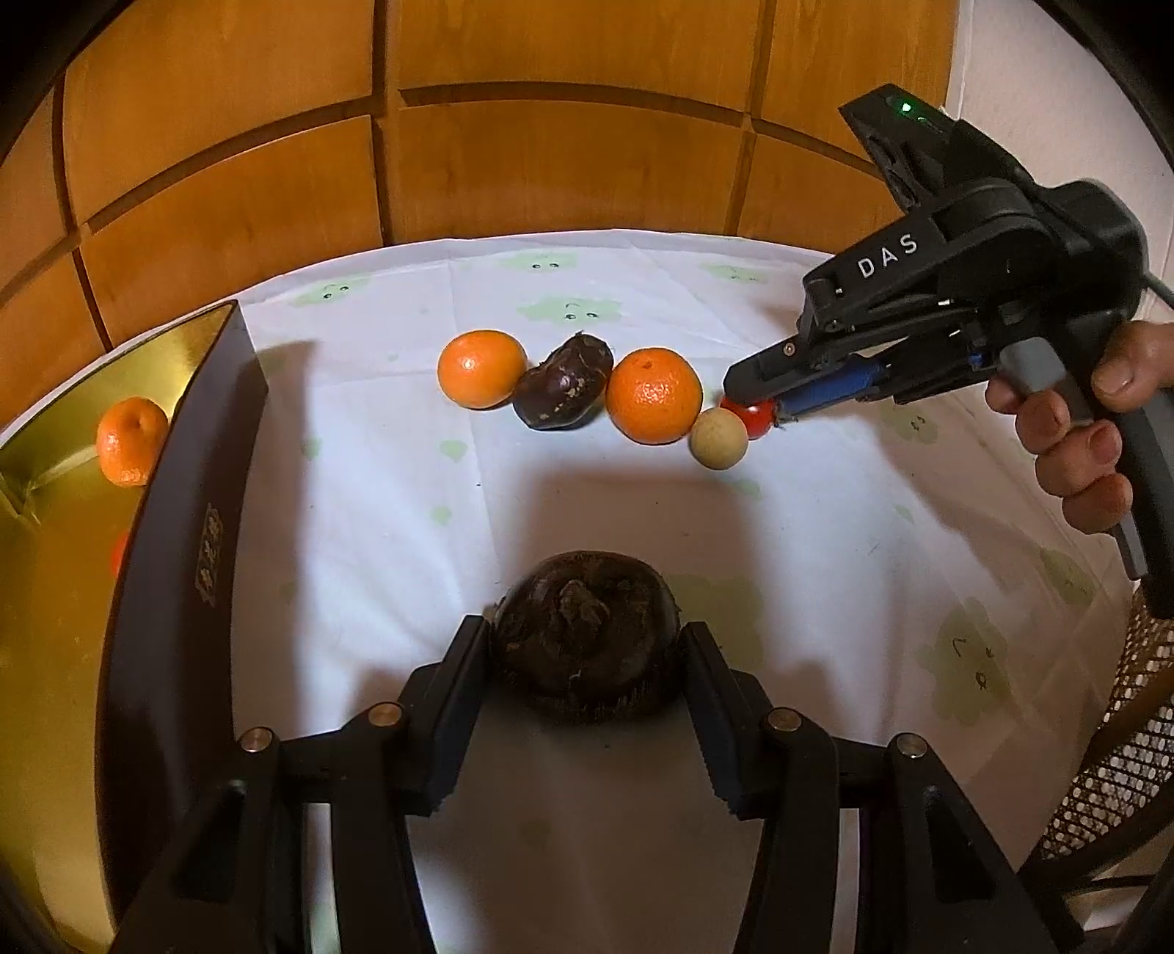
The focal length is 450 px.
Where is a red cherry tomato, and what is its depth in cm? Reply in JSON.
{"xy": [755, 417], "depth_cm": 18.3}
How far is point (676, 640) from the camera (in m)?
0.106
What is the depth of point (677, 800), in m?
0.096
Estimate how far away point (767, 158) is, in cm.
38.1
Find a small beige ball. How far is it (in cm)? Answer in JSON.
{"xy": [719, 438], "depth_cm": 16.7}
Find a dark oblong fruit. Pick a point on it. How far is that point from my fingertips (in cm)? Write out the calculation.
Where the fingertips would meet: at (582, 628), depth ≈ 13.1 cm
Dark oblong fruit: at (563, 381), depth ≈ 16.4 cm
Forward = object depth - fingertip depth = 16.4 - 13.1 = 3.3 cm
Right of the fingertips ≈ -0.7 cm
Down from the fingertips ≈ -8.3 cm
Total distance = √(forward² + right² + down²) = √(3.3² + (-0.7)² + (-8.3)²) = 9.0 cm
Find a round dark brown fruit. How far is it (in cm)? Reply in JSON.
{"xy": [583, 660], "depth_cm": 9.8}
